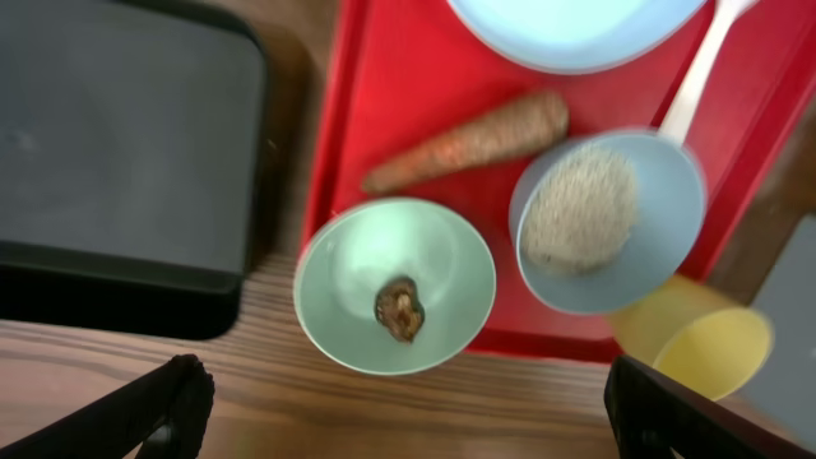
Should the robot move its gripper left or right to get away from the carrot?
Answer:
left
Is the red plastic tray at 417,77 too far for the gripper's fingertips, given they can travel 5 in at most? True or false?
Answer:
true
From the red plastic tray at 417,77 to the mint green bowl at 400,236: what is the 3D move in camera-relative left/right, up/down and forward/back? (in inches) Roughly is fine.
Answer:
left: 0 in; down: 4 in; forward: 1 in
